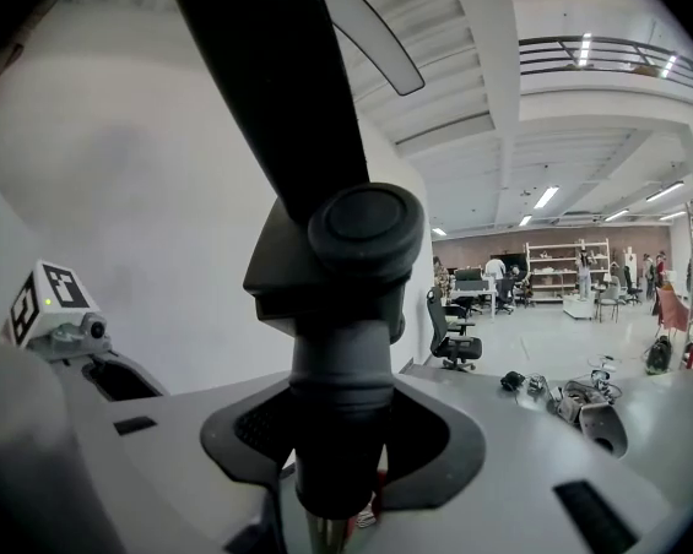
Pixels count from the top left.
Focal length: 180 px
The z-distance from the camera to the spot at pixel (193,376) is 49.8cm.
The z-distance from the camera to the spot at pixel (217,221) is 61.2cm.
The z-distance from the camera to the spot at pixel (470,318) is 426.5cm.
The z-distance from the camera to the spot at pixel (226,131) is 60.8cm.
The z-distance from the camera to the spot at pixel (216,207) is 60.8cm.
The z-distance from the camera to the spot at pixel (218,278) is 61.2cm.
